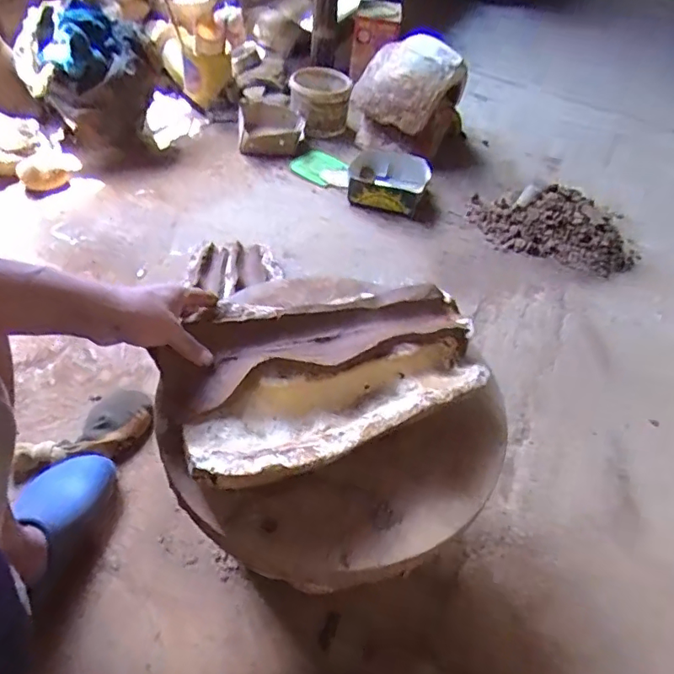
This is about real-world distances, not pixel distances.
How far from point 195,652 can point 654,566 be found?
670 mm

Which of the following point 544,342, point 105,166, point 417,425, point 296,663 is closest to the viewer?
point 417,425

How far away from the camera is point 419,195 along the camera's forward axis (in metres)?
1.345

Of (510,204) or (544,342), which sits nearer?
(544,342)

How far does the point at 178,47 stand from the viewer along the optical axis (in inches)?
62.35

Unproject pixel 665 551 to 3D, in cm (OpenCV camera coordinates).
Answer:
(50.0, 32.6, 80.8)

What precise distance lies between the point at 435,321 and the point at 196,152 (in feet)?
3.583

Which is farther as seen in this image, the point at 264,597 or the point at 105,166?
the point at 105,166

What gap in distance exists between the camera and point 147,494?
81.9 cm

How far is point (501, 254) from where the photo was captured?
4.396 feet

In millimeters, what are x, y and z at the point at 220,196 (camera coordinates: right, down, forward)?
(-310, -373, 1412)

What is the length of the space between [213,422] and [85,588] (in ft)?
1.216

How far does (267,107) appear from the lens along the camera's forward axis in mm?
1694

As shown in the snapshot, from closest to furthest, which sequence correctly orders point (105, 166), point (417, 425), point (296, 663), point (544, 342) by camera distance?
point (417, 425) < point (296, 663) < point (544, 342) < point (105, 166)

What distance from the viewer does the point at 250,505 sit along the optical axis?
1.779 ft

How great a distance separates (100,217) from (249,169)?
414 millimetres

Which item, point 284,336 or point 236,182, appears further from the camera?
point 236,182

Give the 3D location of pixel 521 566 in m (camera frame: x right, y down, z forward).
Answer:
(0.276, 0.343, 0.795)

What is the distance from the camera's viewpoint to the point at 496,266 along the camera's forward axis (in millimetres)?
1297

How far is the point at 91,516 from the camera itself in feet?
2.491

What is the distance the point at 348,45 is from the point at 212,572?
1652 mm

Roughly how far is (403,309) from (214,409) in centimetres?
25.9

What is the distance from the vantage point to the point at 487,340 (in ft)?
3.679
